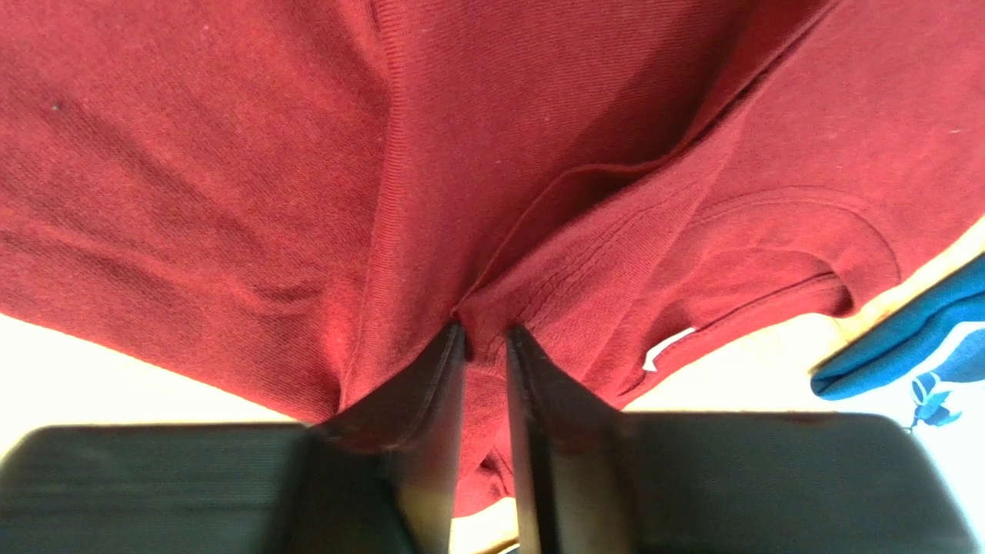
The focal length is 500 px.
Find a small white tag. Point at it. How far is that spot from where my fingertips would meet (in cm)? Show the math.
Where the fingertips would meet: at (483, 332), depth: about 14.9 cm
Small white tag: at (668, 341), depth: about 19.8 cm
Forward = object depth - fingertip depth = 19.8 - 14.9 = 4.9 cm
Right of the fingertips: about 7.4 cm
Down from the fingertips: about 0.9 cm
Total distance = sqrt(forward^2 + right^2 + down^2) = sqrt(4.9^2 + 7.4^2 + 0.9^2) = 8.9 cm
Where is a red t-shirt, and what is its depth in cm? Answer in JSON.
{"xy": [312, 175], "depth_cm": 11.4}
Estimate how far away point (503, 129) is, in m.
0.120
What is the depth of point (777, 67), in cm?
11.9
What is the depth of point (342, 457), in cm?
3.9
